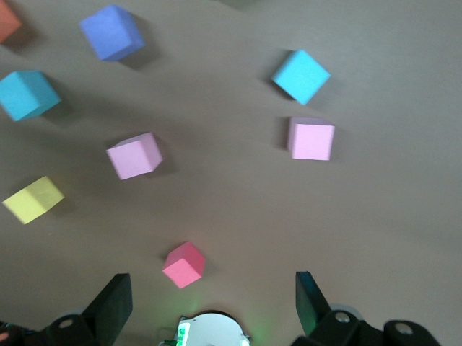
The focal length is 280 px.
Edge to edge, the pink cube at (185, 263) spans 8.0 cm.
The blue block at (300, 76) lies at roughly 42.1 cm from the camera.
To grasp the blue block at (300, 76), the gripper must open about 6.7 cm.
From the lens, the pink block at (135, 156) is about 48.7 cm away.
Comparing how far the pink cube at (185, 263) and the turquoise block at (27, 95) are from the camera, the nearer is the turquoise block.
